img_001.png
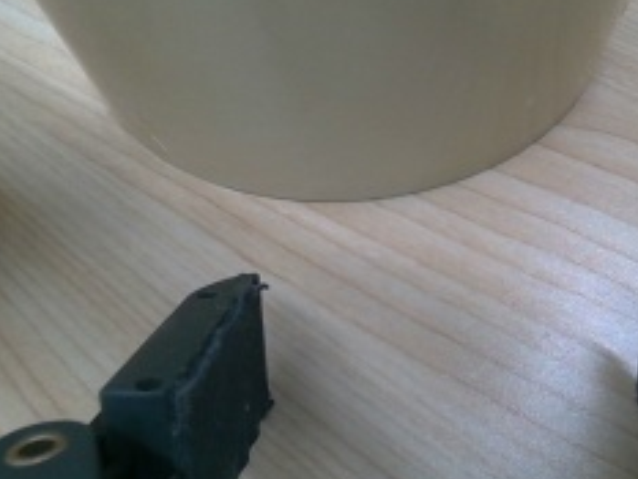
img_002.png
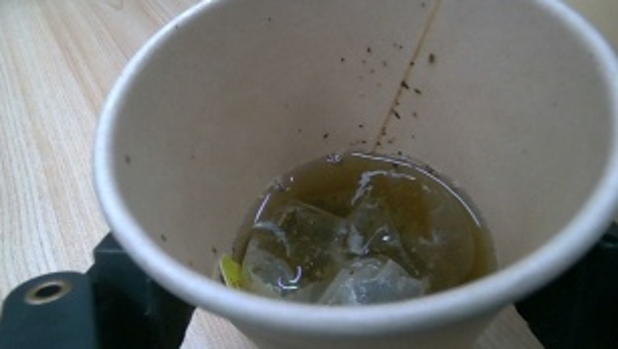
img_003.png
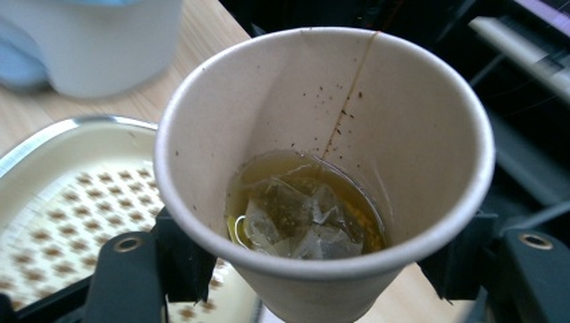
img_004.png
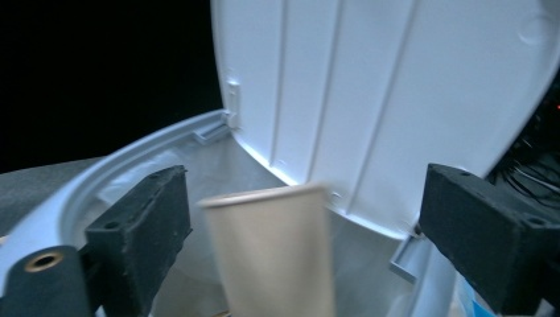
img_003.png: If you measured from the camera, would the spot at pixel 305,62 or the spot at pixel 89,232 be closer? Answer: The spot at pixel 305,62, I think.
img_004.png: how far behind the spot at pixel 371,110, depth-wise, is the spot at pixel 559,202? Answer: Approximately 125.8 centimeters.
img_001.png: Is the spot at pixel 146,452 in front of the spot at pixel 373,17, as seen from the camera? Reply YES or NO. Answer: YES
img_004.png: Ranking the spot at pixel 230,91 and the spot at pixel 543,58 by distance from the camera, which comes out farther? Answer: The spot at pixel 230,91.
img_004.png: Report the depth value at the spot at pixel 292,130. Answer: 18.2 centimeters or so.
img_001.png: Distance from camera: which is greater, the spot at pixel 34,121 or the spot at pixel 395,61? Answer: The spot at pixel 34,121, it's more distant.
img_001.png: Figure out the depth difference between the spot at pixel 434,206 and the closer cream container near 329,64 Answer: About 2.8 centimeters further away.
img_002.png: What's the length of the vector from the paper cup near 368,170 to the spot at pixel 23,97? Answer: Roughly 19.6 centimeters in a straight line.
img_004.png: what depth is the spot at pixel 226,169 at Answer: Maybe 23.6 centimeters.
